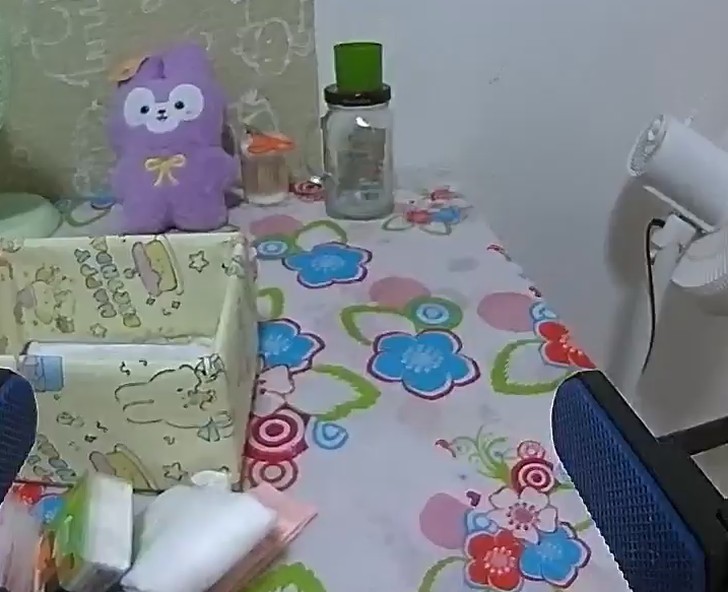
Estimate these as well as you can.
> How far does the camera sit from the spot at pixel (145, 527) in cm? Number only.
26.8
> Find which of the spot at pixel (175, 134) and the spot at pixel (317, 191) lies farther from the camera.
spot at pixel (317, 191)
> If I'm looking through this camera, how far away is the spot at pixel (408, 306) in cm? Number only.
52.6
> Judging from the image, how far is the spot at pixel (175, 134) from the spot at pixel (716, 362) in cm? Number only.
109.5
> How far is the spot at pixel (56, 285) to the spot at pixel (145, 527) in cm? Number only.
22.9
> How far away from the viewer does the spot at pixel (271, 92) sit in cm? Number only.
73.7
